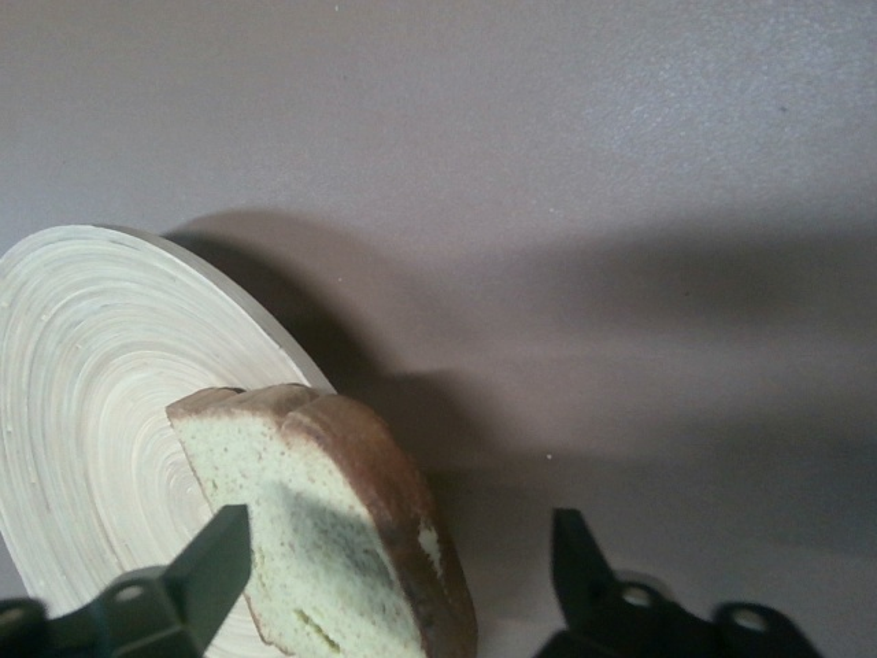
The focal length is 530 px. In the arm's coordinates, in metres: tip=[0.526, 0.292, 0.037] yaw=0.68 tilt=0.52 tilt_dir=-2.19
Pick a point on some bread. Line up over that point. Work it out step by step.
Bread: at (324, 536)
Where the gripper would land: (407, 524)
Gap right in the image: about -0.015 m
Gap up in the image: about 0.004 m
Image right, in the arm's axes = (cos(yaw), sin(yaw)) = (cos(0.68), sin(0.68)) = (0.778, 0.629)
Image up, in the arm's axes = (-sin(yaw), cos(yaw)) = (-0.629, 0.778)
Move = gap right * image right + gap up * image up = -0.015 * (0.778, 0.629) + 0.004 * (-0.629, 0.778) = (-0.014, -0.006) m
Target = tip + move = (0.526, 0.292) + (-0.014, -0.006) = (0.512, 0.286) m
Length of the move = sqrt((-0.014)^2 + (-0.006)^2) = 0.015 m
Lined up to begin with (within 0.02 m)? 0.015 < 0.02, so yes
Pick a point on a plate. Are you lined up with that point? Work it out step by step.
Plate: at (96, 385)
Where the gripper would land: (407, 524)
Gap right in the image: about -0.207 m
Gap up in the image: about 0.004 m
Image right, in the arm's axes = (cos(yaw), sin(yaw)) = (cos(0.68), sin(0.68)) = (0.778, 0.629)
Image up, in the arm's axes = (-sin(yaw), cos(yaw)) = (-0.629, 0.778)
Move = gap right * image right + gap up * image up = -0.207 * (0.778, 0.629) + 0.004 * (-0.629, 0.778) = (-0.164, -0.127) m
Target = tip + move = (0.526, 0.292) + (-0.164, -0.127) = (0.362, 0.165) m
Length of the move = sqrt((-0.164)^2 + (-0.127)^2) = 0.207 m
Lined up (within 0.02 m)? 0.207 >= 0.02, so no
